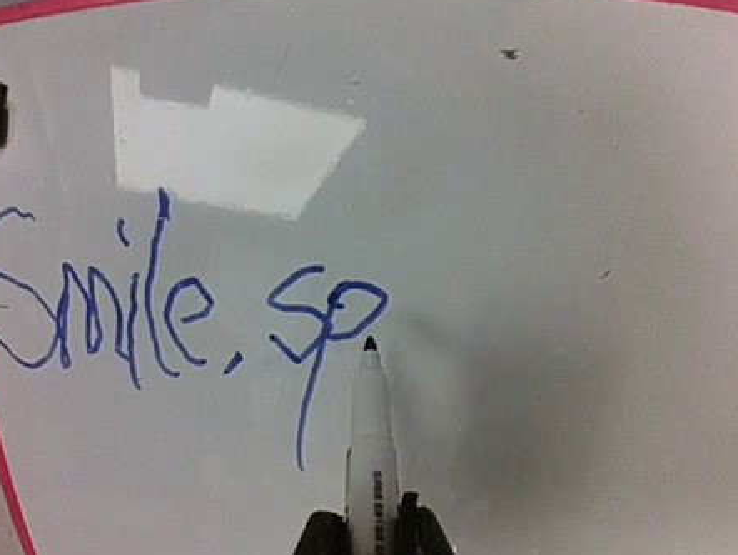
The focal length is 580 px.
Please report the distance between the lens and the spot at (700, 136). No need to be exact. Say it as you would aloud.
Fifteen centimetres
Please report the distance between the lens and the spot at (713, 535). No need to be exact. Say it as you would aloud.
Eighteen centimetres
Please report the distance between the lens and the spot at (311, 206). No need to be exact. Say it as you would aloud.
Sixteen centimetres
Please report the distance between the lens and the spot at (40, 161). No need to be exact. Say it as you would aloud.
Sixteen centimetres
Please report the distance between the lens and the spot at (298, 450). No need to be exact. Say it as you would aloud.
Eighteen centimetres
